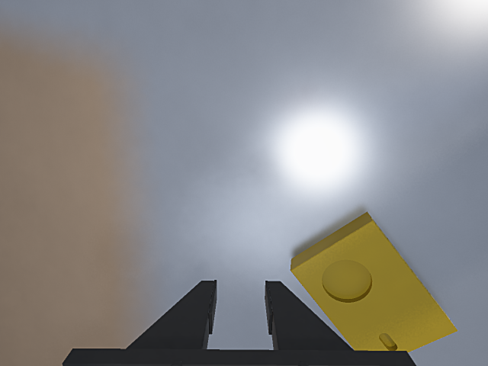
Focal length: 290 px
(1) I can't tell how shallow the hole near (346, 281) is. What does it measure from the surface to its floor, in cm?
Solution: 0.5
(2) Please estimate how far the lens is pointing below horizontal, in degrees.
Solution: 72
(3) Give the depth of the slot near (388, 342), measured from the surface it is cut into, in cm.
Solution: 0.5
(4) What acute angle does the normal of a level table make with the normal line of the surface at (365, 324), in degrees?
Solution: 0
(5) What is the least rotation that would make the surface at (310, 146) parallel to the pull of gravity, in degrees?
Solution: 90
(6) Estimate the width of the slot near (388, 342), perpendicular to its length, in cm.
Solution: 0.8
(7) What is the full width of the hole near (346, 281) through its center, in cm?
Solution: 3.8
